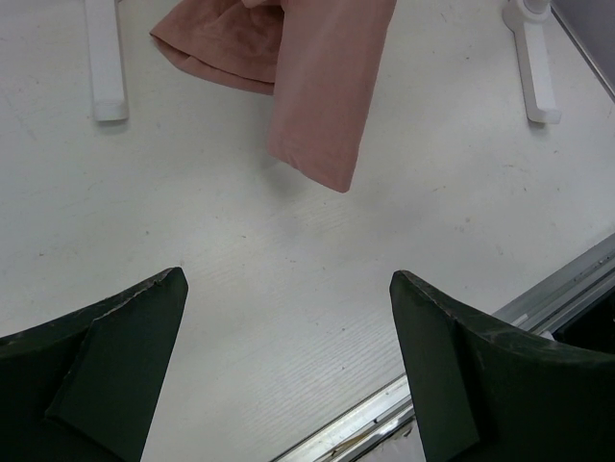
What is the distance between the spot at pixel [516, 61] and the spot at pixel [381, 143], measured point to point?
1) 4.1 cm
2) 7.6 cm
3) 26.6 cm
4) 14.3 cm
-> 3)
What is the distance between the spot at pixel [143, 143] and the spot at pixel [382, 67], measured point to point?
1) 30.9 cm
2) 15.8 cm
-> 1)
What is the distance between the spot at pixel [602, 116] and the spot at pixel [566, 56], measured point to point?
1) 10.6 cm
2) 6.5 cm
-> 1)
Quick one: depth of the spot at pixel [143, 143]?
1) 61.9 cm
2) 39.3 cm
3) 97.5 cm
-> 2)
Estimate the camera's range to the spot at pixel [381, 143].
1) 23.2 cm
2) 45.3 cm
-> 2)
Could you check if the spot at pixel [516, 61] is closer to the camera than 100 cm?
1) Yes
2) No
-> 1)
